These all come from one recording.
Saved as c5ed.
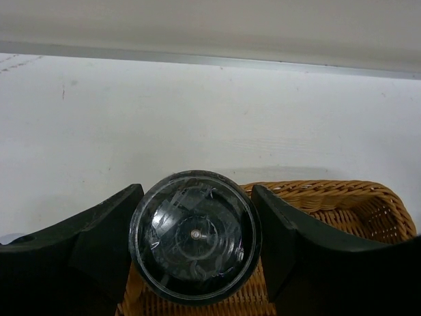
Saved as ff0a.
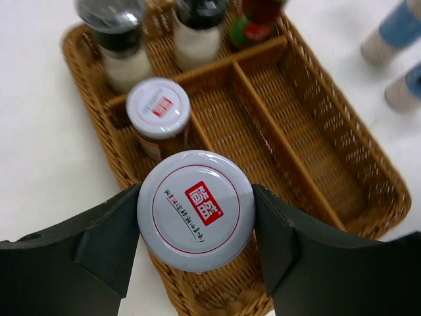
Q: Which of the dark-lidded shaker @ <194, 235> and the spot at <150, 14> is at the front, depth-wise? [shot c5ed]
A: The dark-lidded shaker @ <194, 235> is nearer the lens.
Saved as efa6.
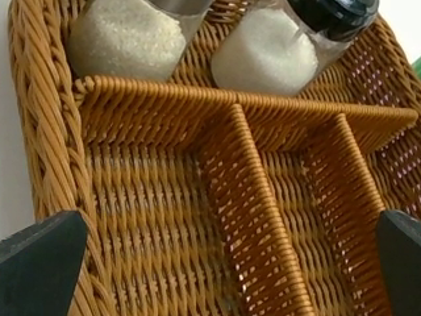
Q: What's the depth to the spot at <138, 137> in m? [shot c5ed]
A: 0.350 m from the camera.
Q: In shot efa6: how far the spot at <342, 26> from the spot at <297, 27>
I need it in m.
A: Looks like 0.026 m.
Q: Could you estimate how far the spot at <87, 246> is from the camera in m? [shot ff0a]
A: Approximately 0.079 m.
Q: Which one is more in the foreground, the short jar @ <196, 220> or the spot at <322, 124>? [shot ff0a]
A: The short jar @ <196, 220> is the nearer one.
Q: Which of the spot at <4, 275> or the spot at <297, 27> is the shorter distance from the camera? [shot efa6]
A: The spot at <4, 275> is closest.
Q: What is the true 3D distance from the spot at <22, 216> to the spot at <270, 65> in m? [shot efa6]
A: My estimate is 0.170 m.
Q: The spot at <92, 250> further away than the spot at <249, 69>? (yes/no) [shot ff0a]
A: no
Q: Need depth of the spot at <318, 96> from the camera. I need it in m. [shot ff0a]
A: 0.345 m from the camera.
